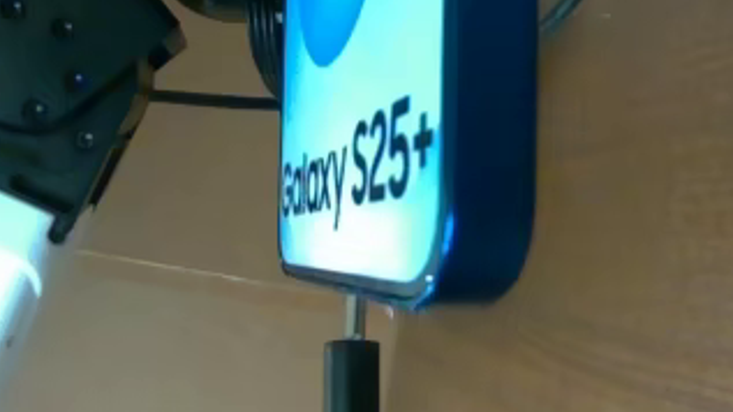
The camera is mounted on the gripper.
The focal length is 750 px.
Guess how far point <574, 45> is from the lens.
58.7 cm, roughly.
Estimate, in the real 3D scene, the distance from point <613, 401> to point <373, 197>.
~42.4 cm
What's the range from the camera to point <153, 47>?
It's roughly 21.0 cm from the lens.
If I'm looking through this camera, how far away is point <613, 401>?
Approximately 45.1 cm.
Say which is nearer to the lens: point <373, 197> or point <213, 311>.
Should be point <373, 197>.
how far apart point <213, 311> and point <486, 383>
My estimate is 34.8 cm.
